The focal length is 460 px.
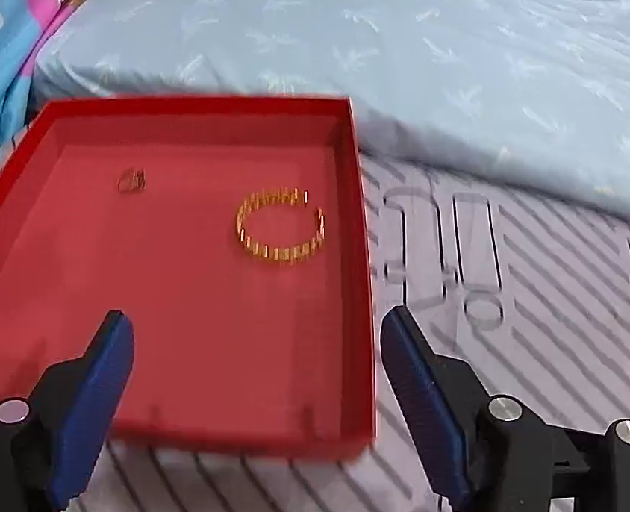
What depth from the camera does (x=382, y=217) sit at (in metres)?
0.315

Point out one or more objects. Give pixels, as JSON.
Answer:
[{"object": "small gold ring", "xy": [130, 179]}, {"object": "red tray", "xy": [358, 297]}, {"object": "gold bangle", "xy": [281, 227]}]

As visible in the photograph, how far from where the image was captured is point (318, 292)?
0.276 metres

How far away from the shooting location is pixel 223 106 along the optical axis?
0.323 metres

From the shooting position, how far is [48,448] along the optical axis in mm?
68

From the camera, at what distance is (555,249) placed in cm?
30.3

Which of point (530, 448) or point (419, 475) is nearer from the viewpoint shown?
point (530, 448)

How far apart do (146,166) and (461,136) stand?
0.795 ft

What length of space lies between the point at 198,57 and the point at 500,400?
37.3 centimetres

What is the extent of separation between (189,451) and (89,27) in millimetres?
429

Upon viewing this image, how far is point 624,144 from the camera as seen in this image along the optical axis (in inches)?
13.32

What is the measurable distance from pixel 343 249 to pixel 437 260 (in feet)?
0.204

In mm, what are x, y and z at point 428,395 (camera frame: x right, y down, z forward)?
(23, 28, 90)

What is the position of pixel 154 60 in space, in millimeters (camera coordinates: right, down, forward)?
(-140, -173, 368)

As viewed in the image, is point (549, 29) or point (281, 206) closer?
point (281, 206)

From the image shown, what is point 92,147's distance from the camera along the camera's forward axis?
0.346m

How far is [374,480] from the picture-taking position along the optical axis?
21.0 centimetres

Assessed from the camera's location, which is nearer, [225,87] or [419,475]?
[419,475]
